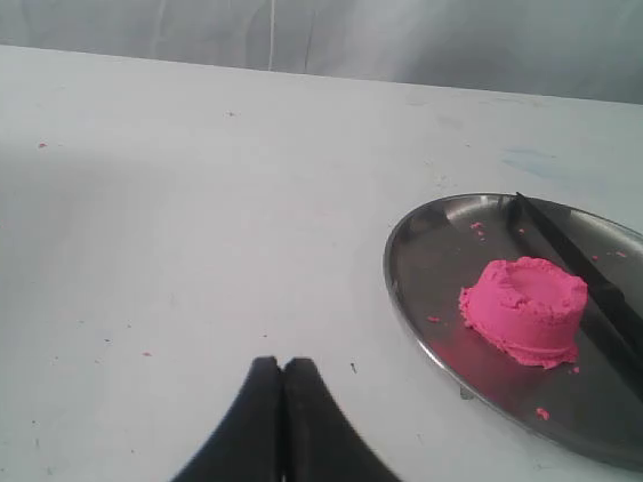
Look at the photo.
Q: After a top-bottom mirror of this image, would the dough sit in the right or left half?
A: right
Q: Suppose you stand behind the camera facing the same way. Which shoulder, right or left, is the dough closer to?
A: right
